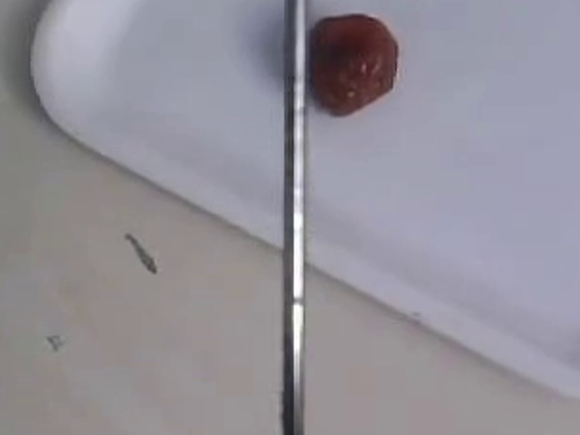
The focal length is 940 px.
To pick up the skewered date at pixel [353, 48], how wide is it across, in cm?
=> Around 2.2 centimetres, I'd say.
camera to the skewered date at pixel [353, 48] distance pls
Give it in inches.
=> About 9.1 inches.
